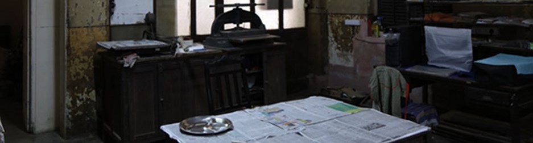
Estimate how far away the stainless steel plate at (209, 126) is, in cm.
309.4
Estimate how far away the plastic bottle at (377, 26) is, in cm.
625.8
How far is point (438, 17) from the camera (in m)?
5.148
